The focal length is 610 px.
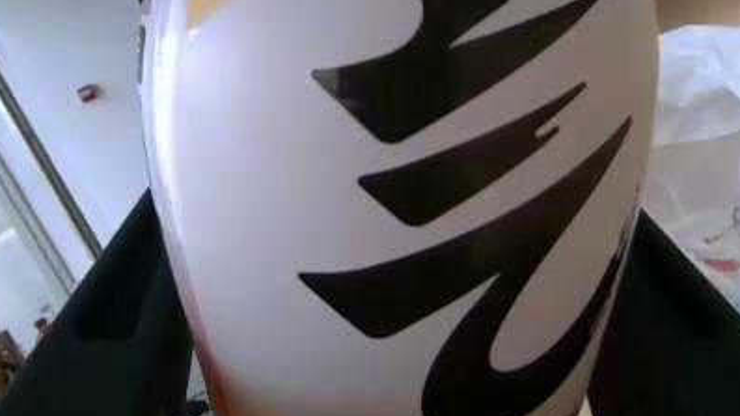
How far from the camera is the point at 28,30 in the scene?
3126 mm

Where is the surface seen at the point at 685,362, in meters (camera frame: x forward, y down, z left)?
(0.078, 0.019, -0.039)

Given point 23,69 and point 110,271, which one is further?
point 23,69

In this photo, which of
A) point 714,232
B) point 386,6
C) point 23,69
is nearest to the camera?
point 386,6

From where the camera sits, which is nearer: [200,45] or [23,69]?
[200,45]

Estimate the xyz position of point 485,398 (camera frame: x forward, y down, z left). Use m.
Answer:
(0.079, 0.024, -0.014)

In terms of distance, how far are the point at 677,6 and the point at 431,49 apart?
84.8cm

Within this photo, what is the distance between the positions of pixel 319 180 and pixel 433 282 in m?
0.018

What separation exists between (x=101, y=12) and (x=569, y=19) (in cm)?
359.8

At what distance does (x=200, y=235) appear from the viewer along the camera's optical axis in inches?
2.73

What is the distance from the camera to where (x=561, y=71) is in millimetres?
64

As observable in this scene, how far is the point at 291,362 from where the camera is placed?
0.075 m

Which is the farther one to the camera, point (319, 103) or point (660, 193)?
point (660, 193)

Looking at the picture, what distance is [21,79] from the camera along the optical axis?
3.177 m

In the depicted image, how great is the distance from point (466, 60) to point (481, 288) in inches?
1.03

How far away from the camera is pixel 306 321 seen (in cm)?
7.1

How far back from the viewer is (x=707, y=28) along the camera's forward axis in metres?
0.497

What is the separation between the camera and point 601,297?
0.261ft

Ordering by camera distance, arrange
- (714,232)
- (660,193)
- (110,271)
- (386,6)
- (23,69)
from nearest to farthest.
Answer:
(386,6) < (110,271) < (714,232) < (660,193) < (23,69)

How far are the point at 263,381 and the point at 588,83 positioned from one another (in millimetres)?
53

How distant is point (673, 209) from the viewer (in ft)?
1.811

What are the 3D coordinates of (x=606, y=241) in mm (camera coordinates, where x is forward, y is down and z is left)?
(76, 4, -28)
